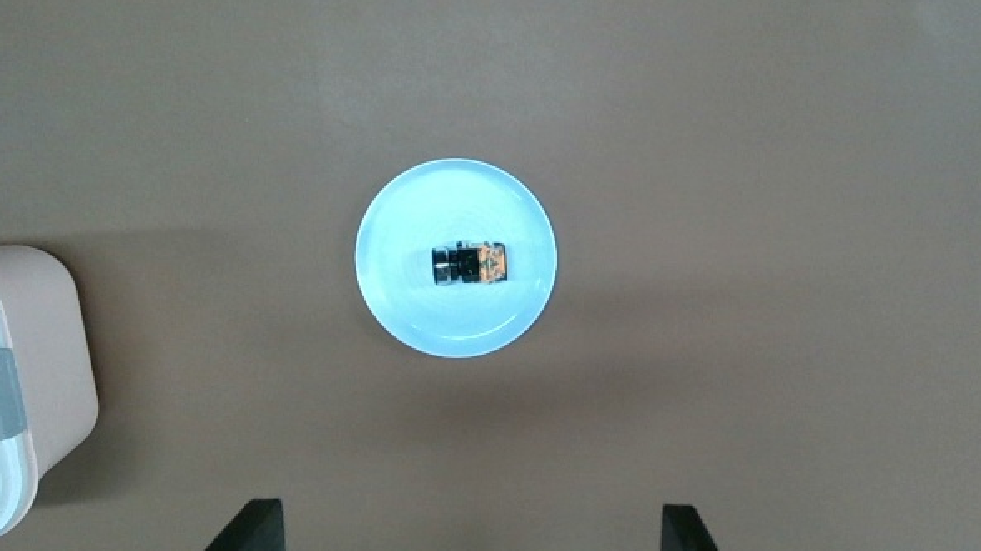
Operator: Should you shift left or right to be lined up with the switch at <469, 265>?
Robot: left
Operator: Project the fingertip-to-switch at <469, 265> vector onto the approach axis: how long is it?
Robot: 43.4 cm
